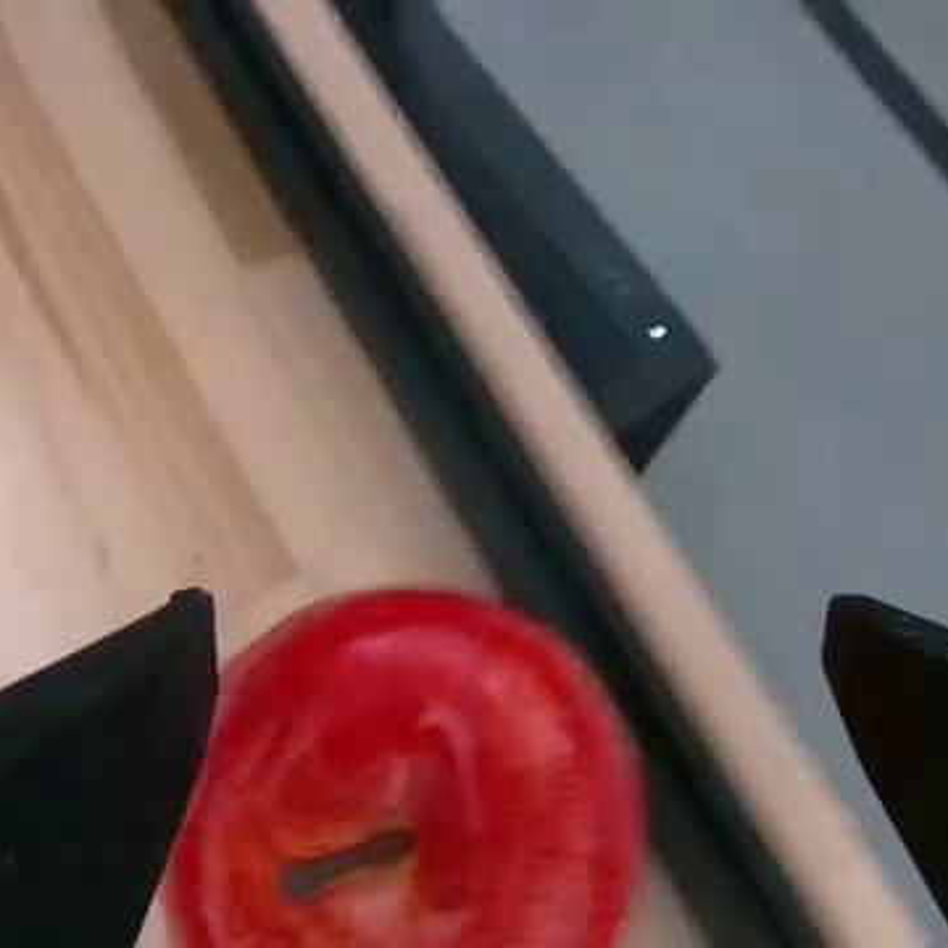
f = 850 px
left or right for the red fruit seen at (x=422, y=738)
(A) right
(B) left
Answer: (B) left
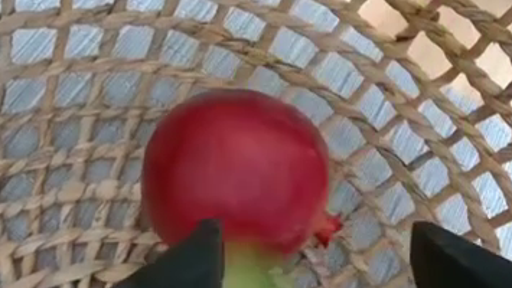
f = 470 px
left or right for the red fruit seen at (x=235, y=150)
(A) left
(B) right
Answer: (A) left
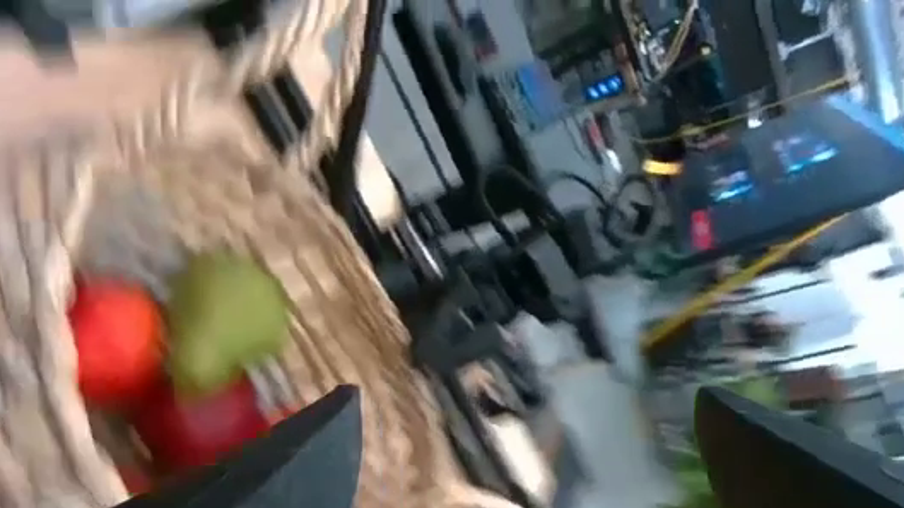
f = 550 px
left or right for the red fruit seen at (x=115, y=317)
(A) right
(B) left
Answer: (B) left
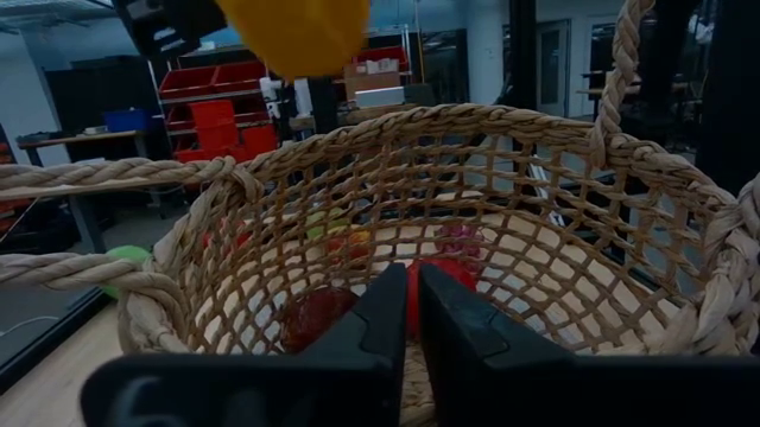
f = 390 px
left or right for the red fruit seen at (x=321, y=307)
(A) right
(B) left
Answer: (B) left
